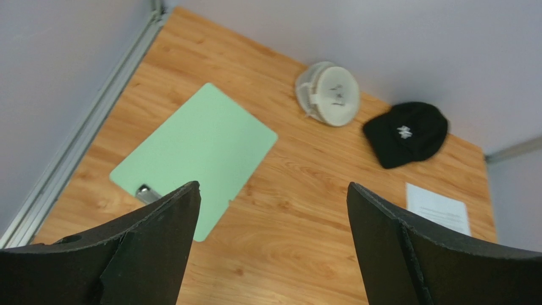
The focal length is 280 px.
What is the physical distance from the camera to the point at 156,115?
59.2cm

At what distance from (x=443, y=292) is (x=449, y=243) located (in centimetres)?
1.3

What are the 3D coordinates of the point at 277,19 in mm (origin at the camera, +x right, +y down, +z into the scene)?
(7, -344, 692)

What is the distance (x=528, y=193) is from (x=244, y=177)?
2.934 feet

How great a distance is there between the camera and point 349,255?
631 mm

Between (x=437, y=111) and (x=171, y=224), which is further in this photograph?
(x=437, y=111)

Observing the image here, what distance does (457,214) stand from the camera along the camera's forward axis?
2.636ft

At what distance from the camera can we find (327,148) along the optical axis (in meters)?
0.72

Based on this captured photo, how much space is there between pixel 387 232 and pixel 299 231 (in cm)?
53.0

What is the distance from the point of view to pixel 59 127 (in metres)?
0.49

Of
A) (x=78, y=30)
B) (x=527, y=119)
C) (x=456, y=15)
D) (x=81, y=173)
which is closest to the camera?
(x=78, y=30)

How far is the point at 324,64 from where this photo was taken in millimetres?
714

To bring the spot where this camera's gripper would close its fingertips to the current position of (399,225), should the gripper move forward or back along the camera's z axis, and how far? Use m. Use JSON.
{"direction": "back", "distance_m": 0.059}

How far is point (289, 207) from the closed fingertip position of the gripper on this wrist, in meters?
0.48

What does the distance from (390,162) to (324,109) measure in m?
0.25

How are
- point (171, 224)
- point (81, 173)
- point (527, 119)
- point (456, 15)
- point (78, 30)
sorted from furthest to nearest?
point (527, 119) > point (456, 15) > point (81, 173) > point (78, 30) > point (171, 224)

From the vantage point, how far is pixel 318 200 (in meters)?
0.66

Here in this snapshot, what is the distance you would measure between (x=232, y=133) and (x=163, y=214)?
549 millimetres

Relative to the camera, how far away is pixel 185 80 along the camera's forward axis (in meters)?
0.65

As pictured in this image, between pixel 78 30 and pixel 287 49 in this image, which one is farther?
pixel 287 49

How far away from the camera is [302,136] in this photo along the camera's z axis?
707mm

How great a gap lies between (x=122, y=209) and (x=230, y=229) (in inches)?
8.07

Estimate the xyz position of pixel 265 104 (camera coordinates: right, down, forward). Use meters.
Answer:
(-0.023, -0.128, 0.702)

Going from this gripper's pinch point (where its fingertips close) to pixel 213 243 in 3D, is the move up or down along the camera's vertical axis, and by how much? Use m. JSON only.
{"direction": "down", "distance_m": 0.154}

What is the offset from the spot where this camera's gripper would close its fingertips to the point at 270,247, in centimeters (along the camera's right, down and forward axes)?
(-0.8, 17.4, 42.4)

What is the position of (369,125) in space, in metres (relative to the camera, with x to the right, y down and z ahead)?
(0.271, -0.085, 0.784)

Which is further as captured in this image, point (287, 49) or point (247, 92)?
point (287, 49)
